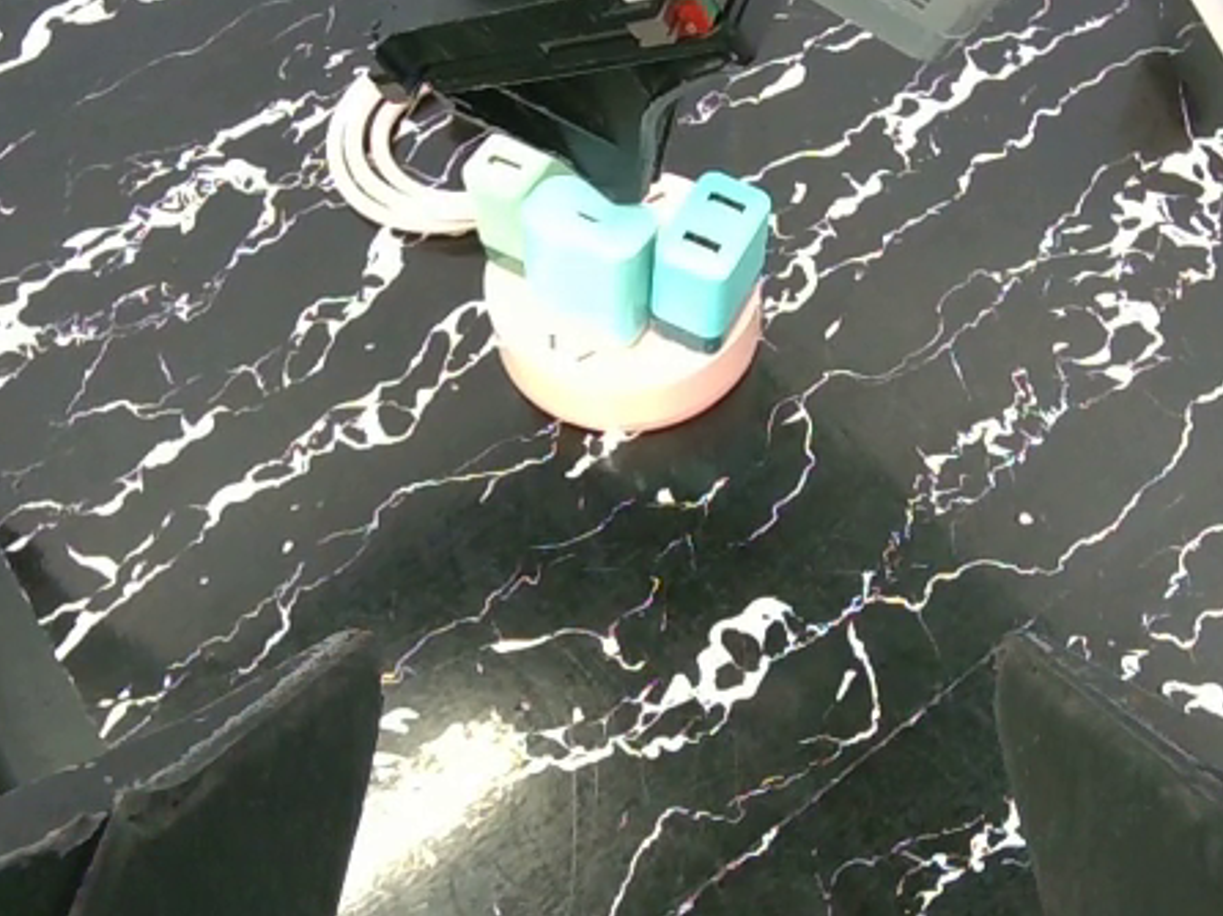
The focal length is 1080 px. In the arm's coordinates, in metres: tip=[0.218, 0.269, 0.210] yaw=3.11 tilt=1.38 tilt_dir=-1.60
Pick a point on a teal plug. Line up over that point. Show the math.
Teal plug: pixel (714, 242)
Spot straight below the gripper: (707, 904)
Offset right in the picture: about 0.006 m
Offset up in the picture: about 0.184 m
Picture right, in the arm's axes = (cos(yaw), sin(yaw)) = (cos(3.11), sin(3.11)) = (-1.000, 0.032)
Picture up, in the arm's axes = (-sin(yaw), cos(yaw)) = (-0.032, -1.000)
Move = offset right * picture right + offset up * picture up = 0.006 * (-1.000, 0.032) + 0.184 * (-0.032, -1.000) = (-0.012, -0.184) m
Goal = tip + move = (0.218, 0.269) + (-0.012, -0.184) = (0.206, 0.085) m
Length of the move = sqrt((-0.012)^2 + (-0.184)^2) = 0.184 m
Already lined up (within 0.02 m)? 0.184 >= 0.02, so no
